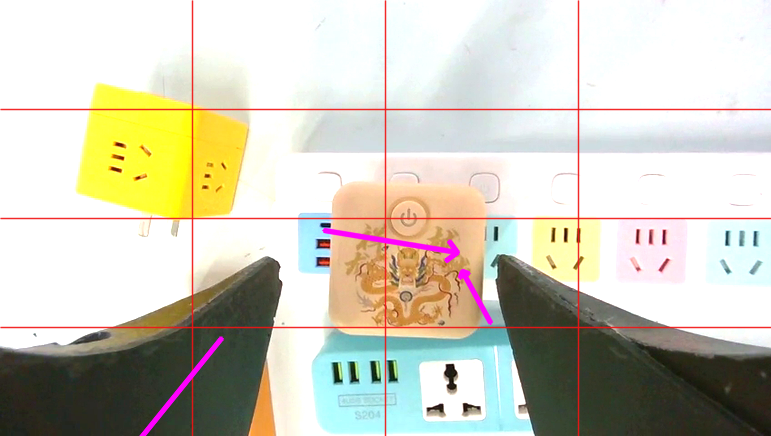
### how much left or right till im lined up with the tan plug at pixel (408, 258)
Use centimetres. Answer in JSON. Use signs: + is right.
{"right_cm": 0.7}

